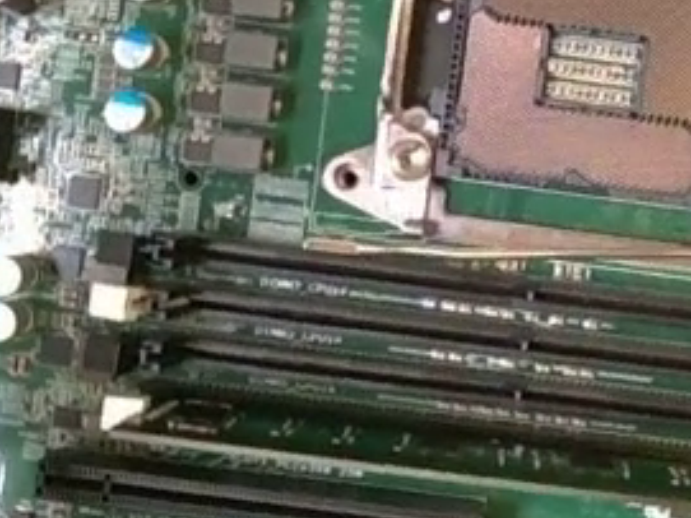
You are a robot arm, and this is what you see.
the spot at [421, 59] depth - 21 cm
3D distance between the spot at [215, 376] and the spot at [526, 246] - 7 cm
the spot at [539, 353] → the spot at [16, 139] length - 12 cm
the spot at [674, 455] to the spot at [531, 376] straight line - 3 cm
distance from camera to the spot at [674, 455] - 20 cm
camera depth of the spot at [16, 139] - 22 cm
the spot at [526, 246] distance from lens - 21 cm
